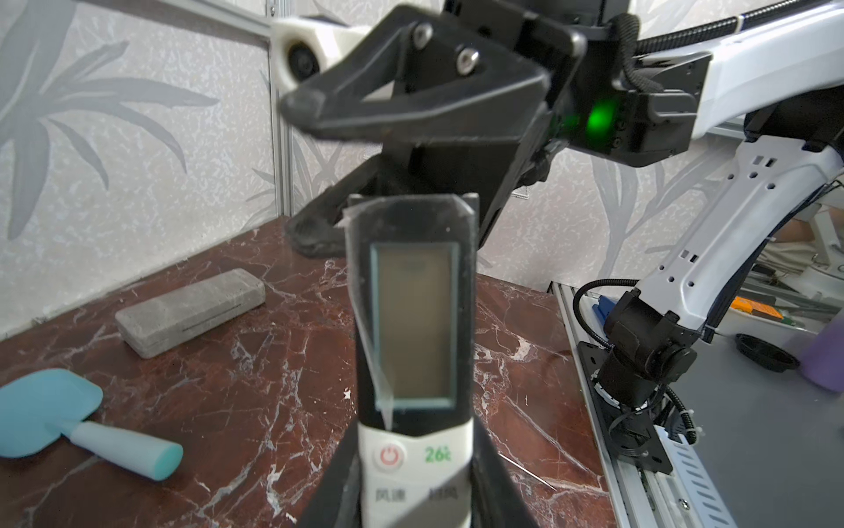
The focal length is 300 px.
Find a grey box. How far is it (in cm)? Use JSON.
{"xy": [168, 320], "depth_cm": 36.8}
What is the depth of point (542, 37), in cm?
10.8
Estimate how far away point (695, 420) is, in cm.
42.2
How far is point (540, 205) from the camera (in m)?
0.663
